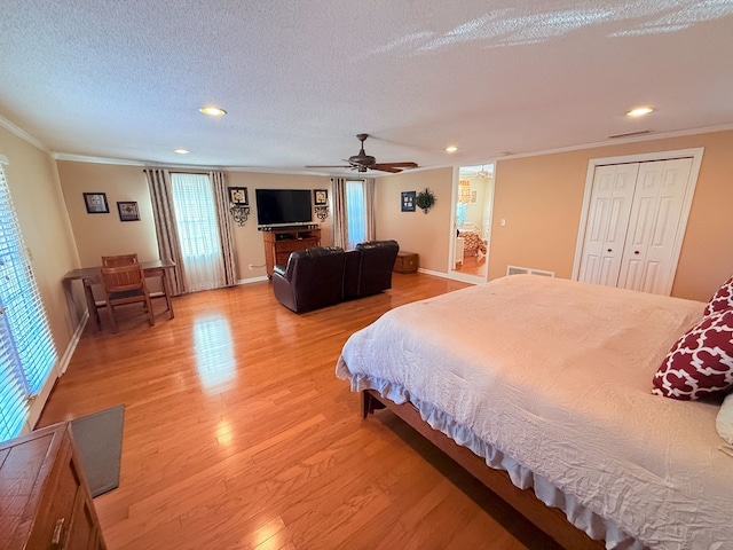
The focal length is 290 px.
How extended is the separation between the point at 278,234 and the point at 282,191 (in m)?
0.94

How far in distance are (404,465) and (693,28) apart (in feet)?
8.68

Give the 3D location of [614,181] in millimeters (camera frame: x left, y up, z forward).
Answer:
(-3250, 1223, 3795)

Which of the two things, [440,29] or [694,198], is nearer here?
[440,29]

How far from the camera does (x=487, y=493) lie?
157 cm

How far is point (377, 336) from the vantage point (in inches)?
73.0

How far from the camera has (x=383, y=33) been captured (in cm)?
134

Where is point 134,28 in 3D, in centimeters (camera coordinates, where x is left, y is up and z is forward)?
(100, 107, 125)

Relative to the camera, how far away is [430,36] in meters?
1.36

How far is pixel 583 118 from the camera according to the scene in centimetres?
269

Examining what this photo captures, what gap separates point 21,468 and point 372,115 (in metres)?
2.72

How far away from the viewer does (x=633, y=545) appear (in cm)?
96

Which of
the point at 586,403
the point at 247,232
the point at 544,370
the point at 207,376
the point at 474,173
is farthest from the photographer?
the point at 474,173

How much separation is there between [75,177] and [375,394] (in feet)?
17.3

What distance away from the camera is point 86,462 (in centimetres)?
176

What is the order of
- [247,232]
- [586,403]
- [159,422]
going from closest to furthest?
[586,403]
[159,422]
[247,232]

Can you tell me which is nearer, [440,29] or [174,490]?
[440,29]

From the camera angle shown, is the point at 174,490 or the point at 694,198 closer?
the point at 174,490

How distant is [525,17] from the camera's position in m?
1.25

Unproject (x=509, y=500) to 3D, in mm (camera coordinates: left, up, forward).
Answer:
(-649, -1024, 1317)

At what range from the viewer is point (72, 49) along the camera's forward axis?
1.40 m

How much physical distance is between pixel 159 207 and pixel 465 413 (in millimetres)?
5468

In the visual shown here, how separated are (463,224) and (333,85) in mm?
7591
